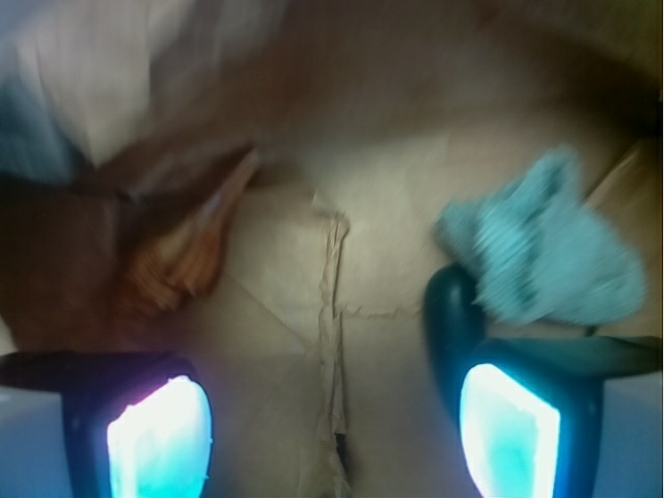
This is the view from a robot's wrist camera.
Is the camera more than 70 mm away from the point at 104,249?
yes
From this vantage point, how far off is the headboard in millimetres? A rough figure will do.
No headboard in view, so I can't say.
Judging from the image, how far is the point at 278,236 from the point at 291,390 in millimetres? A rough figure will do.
approximately 69 mm
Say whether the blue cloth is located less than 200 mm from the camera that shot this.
yes
